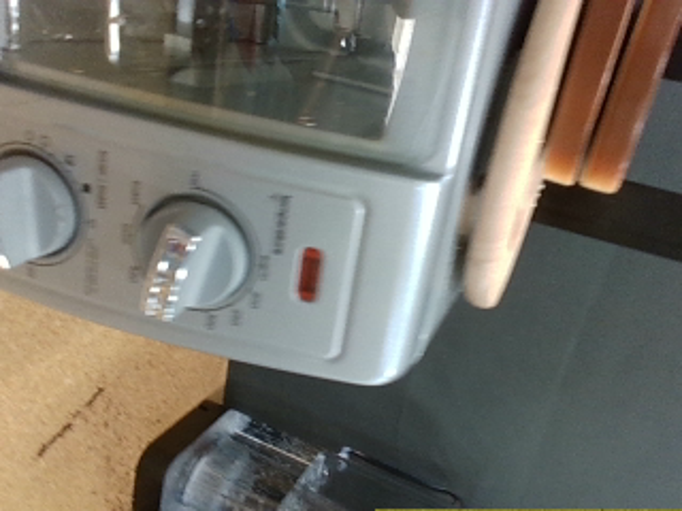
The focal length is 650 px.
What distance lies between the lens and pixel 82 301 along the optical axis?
0.763 ft

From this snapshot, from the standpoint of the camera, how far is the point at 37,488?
18.10 inches

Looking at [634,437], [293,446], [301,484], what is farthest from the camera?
[293,446]

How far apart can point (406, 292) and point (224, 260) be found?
5.9 cm

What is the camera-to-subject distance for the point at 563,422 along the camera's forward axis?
1.830 ft

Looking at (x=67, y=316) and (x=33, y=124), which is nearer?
(x=33, y=124)

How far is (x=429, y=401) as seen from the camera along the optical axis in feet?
1.997

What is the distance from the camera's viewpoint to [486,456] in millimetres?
606

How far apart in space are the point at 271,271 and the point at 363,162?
4.7cm

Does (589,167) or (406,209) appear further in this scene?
(589,167)

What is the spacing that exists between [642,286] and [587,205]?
0.207 metres

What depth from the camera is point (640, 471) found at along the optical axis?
0.545 metres

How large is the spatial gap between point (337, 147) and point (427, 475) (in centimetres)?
51.6

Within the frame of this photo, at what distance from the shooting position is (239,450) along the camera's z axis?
631mm

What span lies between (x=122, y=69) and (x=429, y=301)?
0.128 m

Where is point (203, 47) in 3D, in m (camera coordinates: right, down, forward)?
(-0.047, -0.065, 0.209)

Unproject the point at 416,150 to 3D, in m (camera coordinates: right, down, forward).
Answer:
(0.020, -0.032, 0.201)

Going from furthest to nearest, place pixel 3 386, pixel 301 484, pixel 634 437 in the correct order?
pixel 301 484 → pixel 634 437 → pixel 3 386

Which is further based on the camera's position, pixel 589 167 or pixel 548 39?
pixel 589 167

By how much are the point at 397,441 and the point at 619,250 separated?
0.948ft

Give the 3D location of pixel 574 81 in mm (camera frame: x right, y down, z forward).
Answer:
(76, -58, 225)

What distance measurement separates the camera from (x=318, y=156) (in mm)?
202

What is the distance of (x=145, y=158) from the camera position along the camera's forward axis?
21.0 cm
